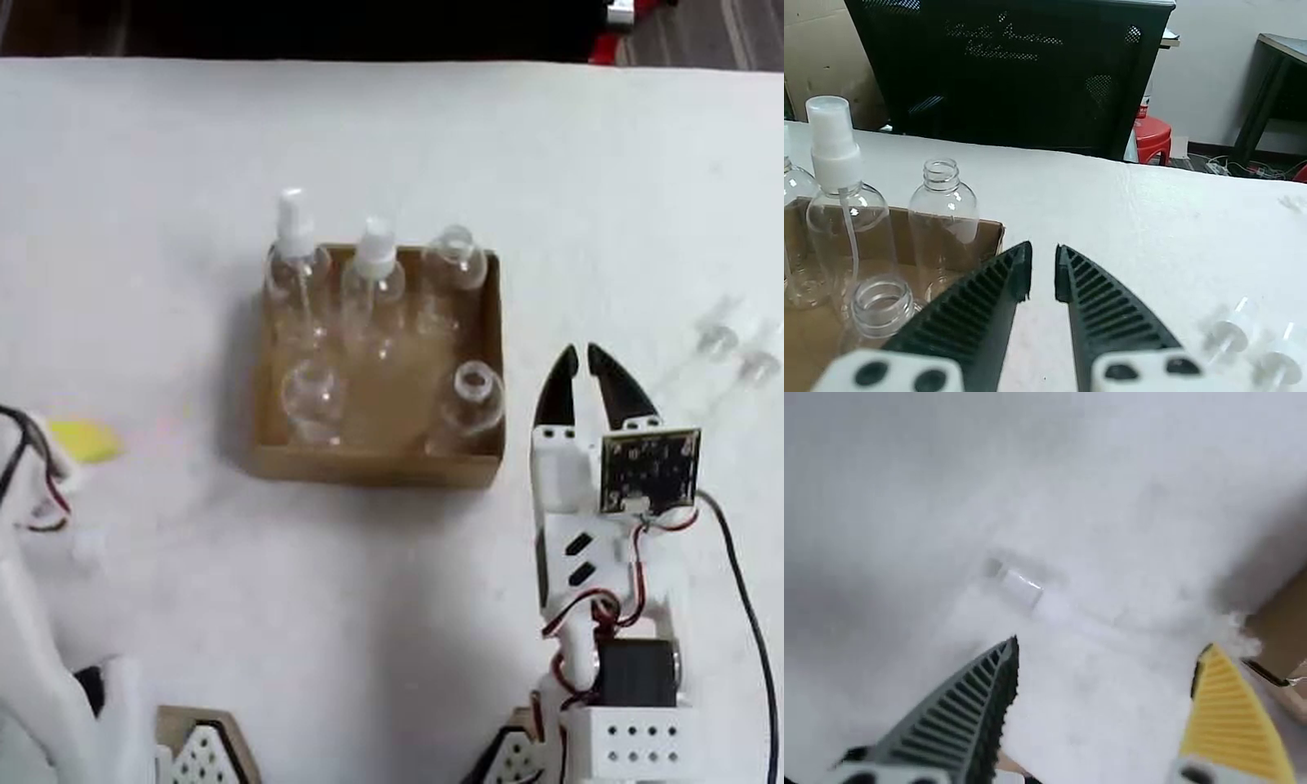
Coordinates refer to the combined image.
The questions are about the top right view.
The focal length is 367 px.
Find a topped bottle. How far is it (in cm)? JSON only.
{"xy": [835, 204], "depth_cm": 20.8}
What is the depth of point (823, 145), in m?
0.187
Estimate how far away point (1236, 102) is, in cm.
223.1
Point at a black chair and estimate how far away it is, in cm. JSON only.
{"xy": [1021, 74], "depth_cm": 59.0}
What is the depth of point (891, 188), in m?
0.410
